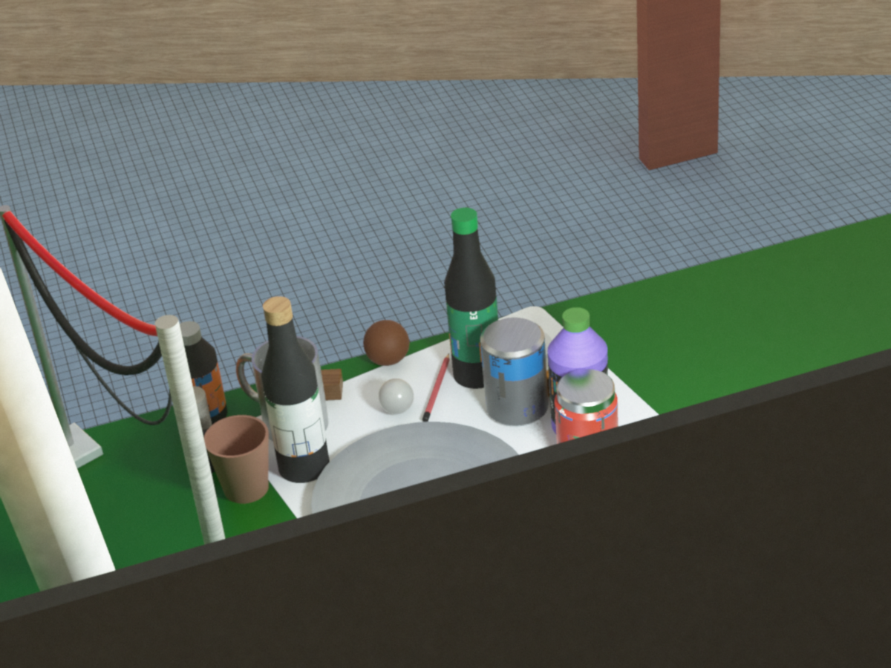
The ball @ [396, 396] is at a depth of 6.7 ft.
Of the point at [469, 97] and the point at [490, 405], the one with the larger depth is the point at [469, 97].
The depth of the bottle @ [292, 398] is 6.3 ft.
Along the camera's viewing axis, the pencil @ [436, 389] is 6.9 ft out.
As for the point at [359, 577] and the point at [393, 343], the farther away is the point at [393, 343].
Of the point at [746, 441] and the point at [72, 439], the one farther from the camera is the point at [72, 439].
